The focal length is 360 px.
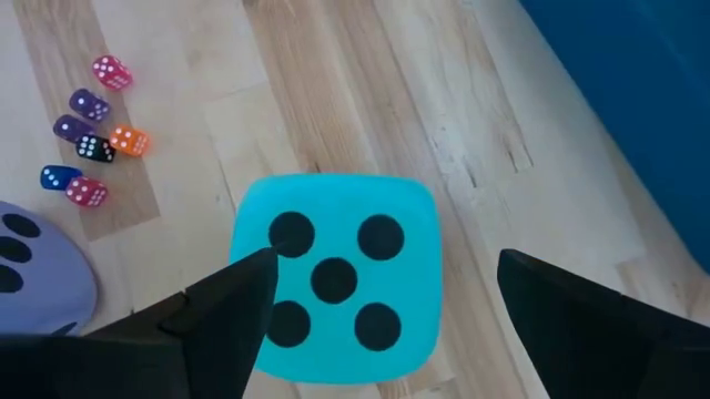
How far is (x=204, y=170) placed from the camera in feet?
0.701

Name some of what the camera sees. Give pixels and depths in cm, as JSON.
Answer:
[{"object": "turquoise die", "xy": [334, 278], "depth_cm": 13.0}]

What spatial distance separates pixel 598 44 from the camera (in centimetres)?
18.0

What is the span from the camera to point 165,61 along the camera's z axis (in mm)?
218

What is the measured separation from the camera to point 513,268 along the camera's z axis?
98mm

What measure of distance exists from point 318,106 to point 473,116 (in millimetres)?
92

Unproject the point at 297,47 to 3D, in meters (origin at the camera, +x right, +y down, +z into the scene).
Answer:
(-0.035, -0.094, 0.218)

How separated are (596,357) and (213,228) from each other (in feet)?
0.635

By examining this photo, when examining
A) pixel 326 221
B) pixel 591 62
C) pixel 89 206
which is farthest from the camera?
pixel 89 206

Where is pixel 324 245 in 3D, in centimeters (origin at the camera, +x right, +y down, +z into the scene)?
(-1.1, 1.6, 13.1)

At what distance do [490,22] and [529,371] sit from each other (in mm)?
208

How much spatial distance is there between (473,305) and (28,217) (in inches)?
9.90

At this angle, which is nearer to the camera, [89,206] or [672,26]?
[672,26]

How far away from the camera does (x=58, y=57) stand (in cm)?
21.9

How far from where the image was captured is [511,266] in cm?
9.8

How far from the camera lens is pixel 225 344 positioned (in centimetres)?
7.4

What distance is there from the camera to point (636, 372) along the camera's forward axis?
6.0cm

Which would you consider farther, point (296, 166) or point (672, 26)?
point (296, 166)
